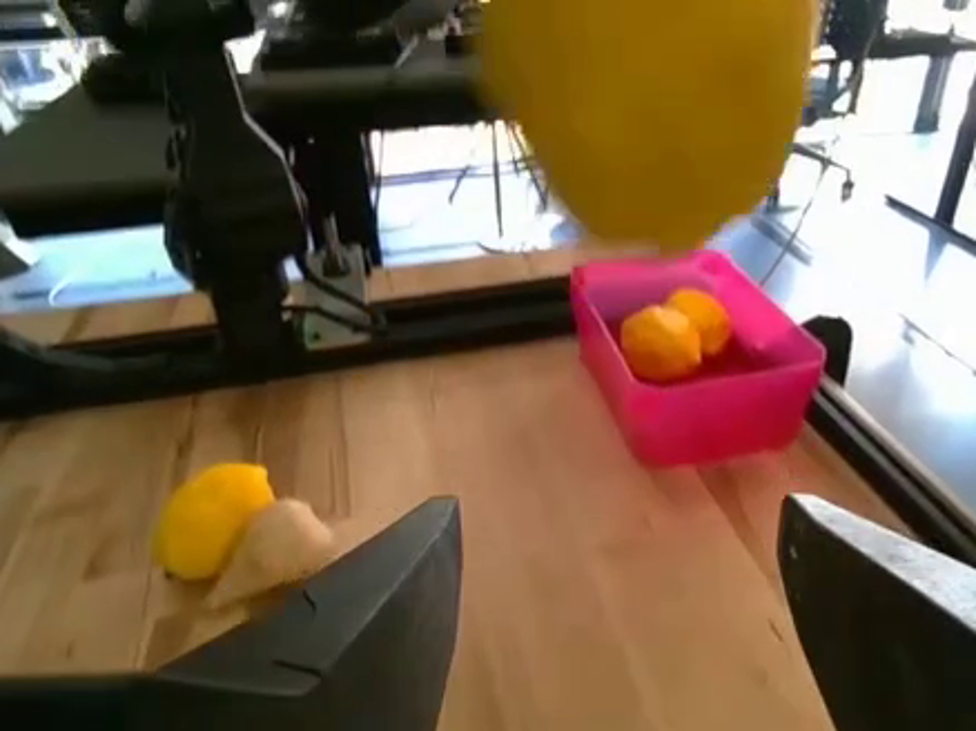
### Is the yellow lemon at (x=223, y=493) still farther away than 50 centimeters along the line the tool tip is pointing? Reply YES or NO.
NO

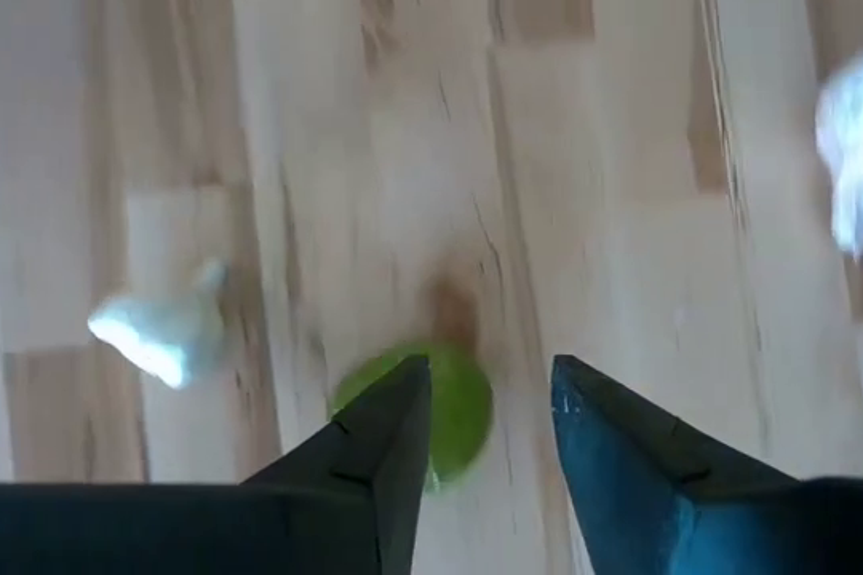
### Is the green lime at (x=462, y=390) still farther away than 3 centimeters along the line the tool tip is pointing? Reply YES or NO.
YES

